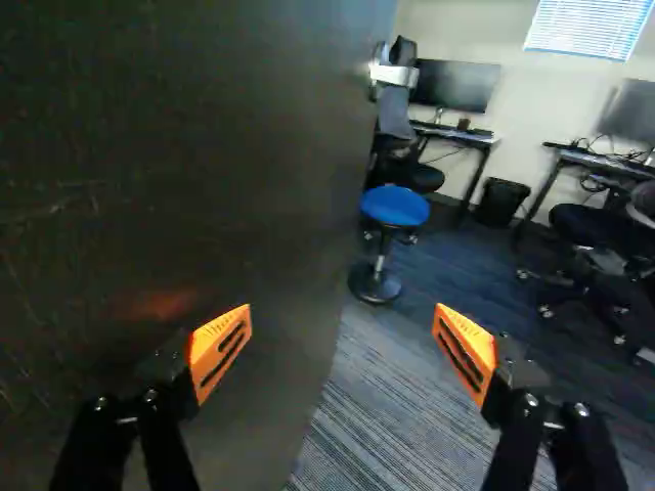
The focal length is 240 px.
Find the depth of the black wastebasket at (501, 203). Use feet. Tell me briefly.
Looks like 7.6 ft.
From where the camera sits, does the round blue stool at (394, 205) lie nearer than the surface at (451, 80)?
Yes
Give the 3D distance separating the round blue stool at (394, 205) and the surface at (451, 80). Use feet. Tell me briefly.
Around 6.4 ft.
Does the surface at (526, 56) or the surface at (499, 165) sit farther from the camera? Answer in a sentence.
I think the surface at (499, 165).
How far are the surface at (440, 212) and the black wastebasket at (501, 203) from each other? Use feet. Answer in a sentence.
They're about 1.8 ft apart.
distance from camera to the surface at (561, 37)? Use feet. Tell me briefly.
About 5.9 ft from the camera.
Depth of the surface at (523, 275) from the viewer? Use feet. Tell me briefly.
Estimated at 5.7 ft.
